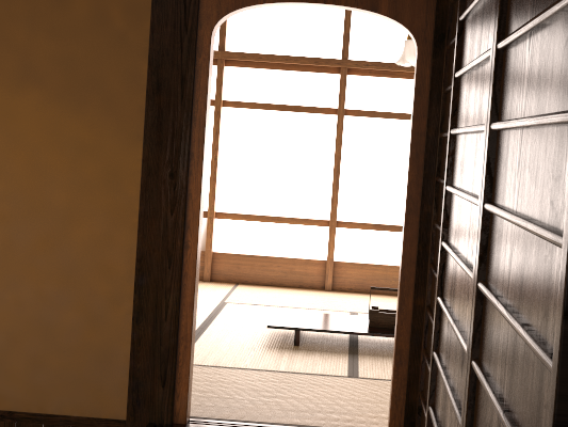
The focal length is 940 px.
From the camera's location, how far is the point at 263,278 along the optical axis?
8556 mm

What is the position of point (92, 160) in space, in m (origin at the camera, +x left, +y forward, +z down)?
(0.86, 4.30, -0.24)

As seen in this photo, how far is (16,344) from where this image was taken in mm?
4390

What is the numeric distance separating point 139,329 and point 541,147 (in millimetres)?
2941

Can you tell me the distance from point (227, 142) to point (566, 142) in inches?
440

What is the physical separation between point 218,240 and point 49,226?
326 inches

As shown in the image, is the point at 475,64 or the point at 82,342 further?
the point at 82,342

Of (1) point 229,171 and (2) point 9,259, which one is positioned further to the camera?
(1) point 229,171

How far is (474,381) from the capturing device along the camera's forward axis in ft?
7.53

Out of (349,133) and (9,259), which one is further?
(349,133)

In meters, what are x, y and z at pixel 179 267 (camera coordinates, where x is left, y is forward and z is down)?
(0.47, 4.30, 0.24)

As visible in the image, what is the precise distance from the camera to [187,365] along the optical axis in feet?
14.2

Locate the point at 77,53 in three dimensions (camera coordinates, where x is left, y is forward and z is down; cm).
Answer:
(93, 427, -72)

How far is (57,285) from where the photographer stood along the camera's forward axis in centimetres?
436

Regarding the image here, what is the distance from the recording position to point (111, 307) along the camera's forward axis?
4344mm

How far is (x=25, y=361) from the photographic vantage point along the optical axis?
439 centimetres

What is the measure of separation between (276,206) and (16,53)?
839 cm

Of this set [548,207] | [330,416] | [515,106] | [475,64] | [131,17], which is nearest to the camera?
[548,207]

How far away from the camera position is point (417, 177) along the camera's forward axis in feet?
13.8

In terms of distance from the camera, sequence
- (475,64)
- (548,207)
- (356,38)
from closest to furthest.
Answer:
1. (548,207)
2. (475,64)
3. (356,38)

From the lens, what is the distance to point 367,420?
4594mm

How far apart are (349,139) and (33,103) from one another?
8530mm

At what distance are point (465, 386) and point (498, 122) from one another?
0.68m
